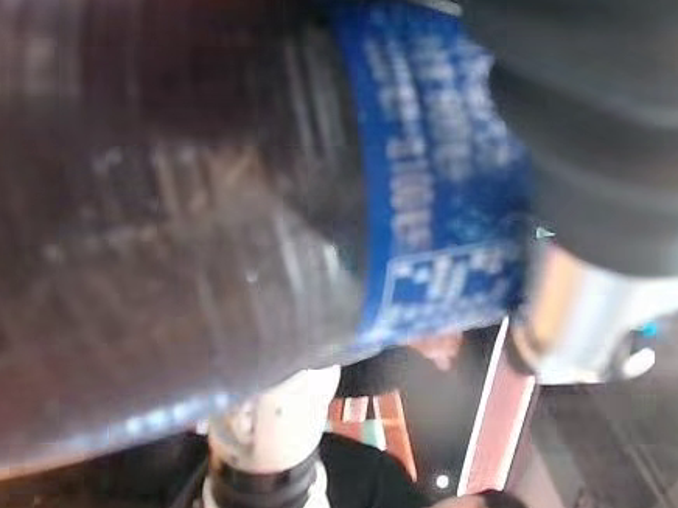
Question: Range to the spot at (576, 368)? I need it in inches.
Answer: The camera is 3.3 inches from the spot at (576, 368).

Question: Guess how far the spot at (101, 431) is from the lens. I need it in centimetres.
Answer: Its depth is about 6.8 centimetres.

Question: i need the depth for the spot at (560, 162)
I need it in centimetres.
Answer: Depth: 5.4 centimetres.

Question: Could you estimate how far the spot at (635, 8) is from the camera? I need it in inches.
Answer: The depth is 1.6 inches.

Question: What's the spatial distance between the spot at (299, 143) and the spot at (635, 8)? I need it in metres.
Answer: Approximately 0.040 metres.

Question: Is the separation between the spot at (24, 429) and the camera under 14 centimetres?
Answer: yes

